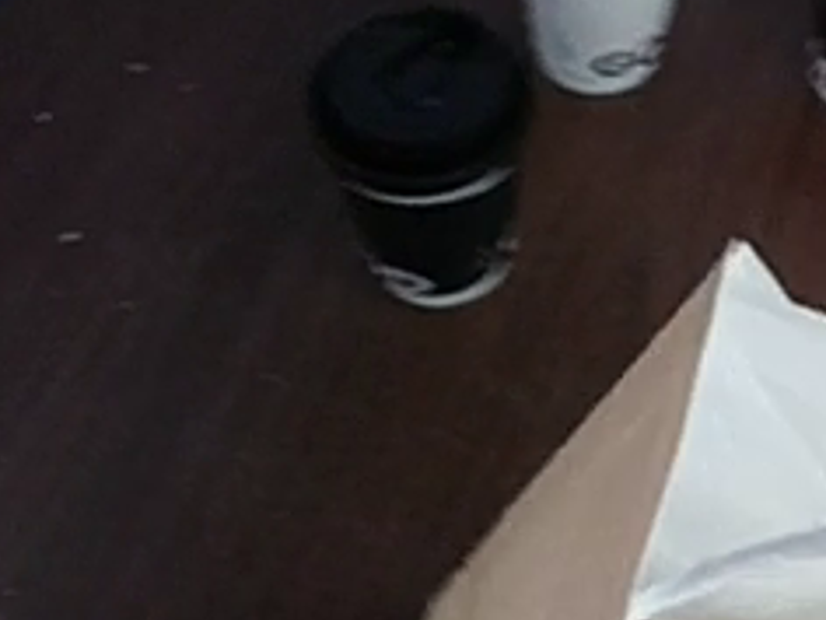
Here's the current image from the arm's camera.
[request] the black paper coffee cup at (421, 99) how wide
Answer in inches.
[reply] From the image, the width of the black paper coffee cup at (421, 99) is estimated at 2.8 in.
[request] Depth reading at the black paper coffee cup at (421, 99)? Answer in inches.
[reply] The distance from the camera to the black paper coffee cup at (421, 99) is 17.2 in.
